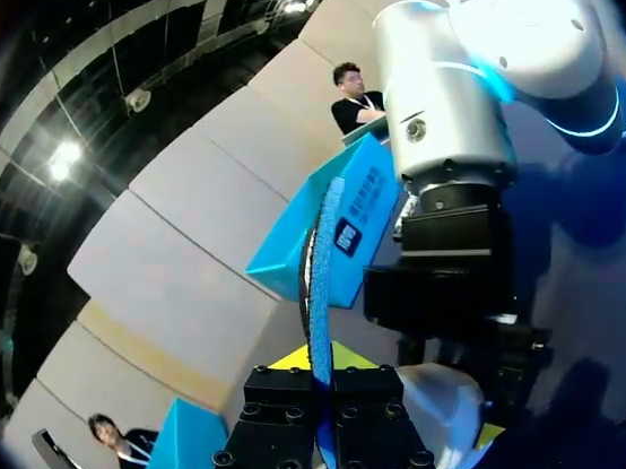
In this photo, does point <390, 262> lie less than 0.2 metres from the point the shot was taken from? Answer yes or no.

no

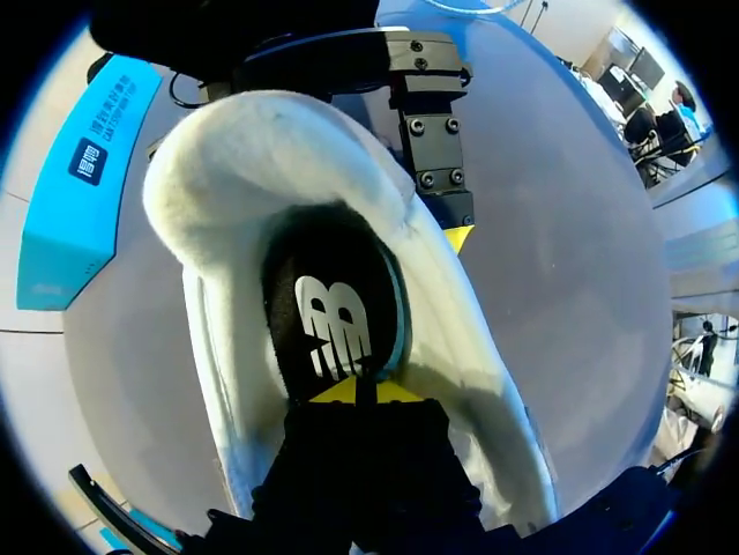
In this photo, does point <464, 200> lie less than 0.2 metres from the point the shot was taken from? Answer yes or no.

yes

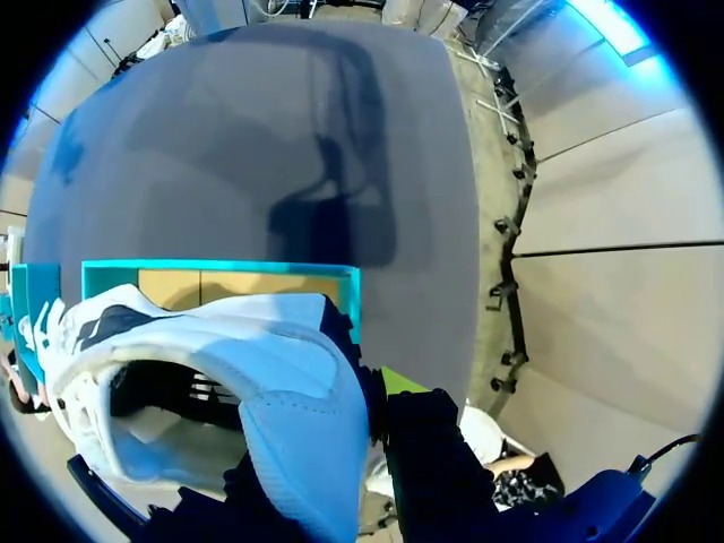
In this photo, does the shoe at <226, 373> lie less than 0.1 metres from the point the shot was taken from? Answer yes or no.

yes

